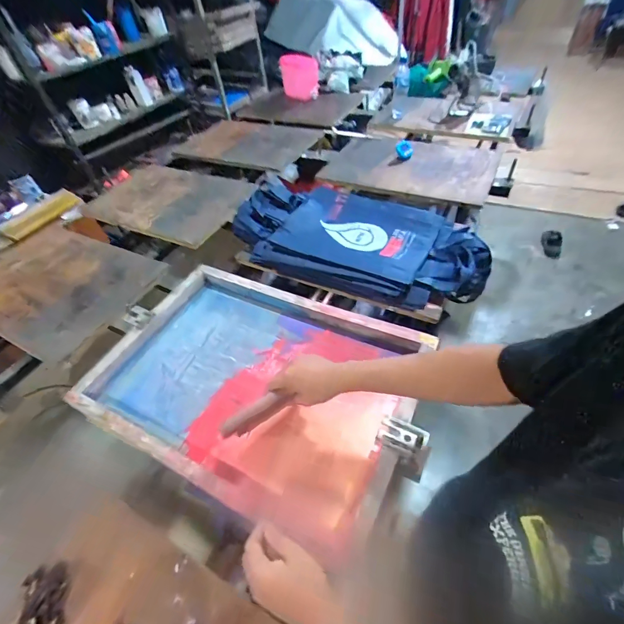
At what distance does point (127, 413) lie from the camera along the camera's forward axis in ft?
2.330

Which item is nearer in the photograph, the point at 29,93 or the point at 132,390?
the point at 132,390

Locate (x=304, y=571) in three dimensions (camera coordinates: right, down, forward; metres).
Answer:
(-0.009, 0.312, 0.412)

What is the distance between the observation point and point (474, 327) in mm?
1793

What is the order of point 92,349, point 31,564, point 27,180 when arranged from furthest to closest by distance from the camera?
point 27,180 > point 92,349 > point 31,564

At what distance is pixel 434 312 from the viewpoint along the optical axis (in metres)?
0.828

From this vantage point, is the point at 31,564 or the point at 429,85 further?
the point at 429,85

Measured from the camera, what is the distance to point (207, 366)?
78.0 cm

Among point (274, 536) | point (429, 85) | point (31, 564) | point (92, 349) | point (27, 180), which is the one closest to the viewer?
point (274, 536)

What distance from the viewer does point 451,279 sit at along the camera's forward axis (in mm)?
843

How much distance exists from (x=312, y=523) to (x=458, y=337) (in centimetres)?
148.0

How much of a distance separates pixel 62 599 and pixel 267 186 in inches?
41.07

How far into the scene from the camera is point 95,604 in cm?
52.7

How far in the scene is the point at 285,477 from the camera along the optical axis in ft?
1.986

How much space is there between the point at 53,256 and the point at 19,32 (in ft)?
5.368

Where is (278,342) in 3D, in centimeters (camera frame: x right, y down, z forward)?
(-7.7, 7.0, 78.5)

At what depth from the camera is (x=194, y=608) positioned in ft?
1.635

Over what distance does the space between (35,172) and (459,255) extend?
8.360ft

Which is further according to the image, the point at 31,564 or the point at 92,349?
the point at 92,349

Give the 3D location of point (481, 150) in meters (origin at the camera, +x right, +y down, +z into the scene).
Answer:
(0.733, -0.697, 1.482)

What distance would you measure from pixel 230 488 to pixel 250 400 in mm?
176

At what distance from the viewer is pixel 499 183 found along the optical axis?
1.227 meters

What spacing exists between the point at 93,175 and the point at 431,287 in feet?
8.324
